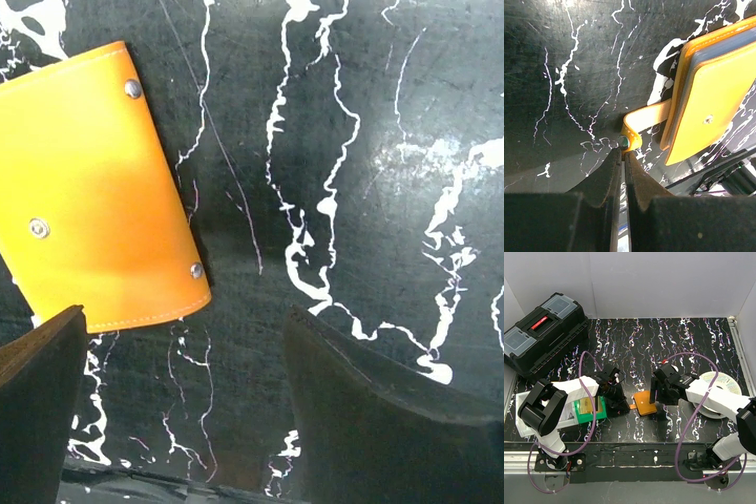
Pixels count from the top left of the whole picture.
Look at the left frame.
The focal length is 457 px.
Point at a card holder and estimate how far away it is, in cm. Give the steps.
Pixel: (72, 193)
Edges: (10, 80), (97, 333)
Size in the image = sqrt((97 - 10)^2 + (333 - 80)^2) = 268 px
Actual size ≈ 10.5 cm
Distance from the camera = focal length * actual size / size in the image = 457 * 10.5 / 268 = 17.9 cm
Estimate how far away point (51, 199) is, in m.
0.173
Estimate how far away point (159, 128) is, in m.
0.172
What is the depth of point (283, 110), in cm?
15.8
